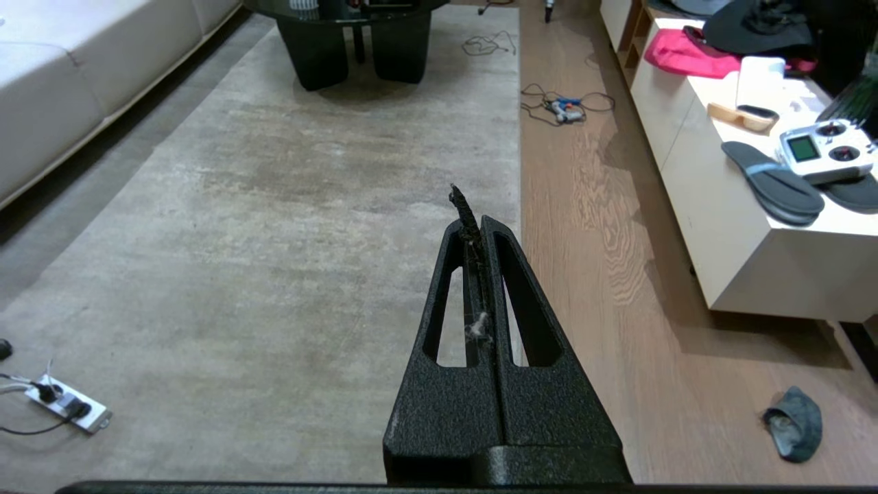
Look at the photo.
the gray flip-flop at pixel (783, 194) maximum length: 232 mm
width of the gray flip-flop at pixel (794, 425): 131 mm
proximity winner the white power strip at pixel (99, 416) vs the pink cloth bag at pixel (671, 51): The white power strip
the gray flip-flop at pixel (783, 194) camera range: 939 mm
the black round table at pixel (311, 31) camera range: 1857 mm
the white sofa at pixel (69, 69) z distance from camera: 1463 mm
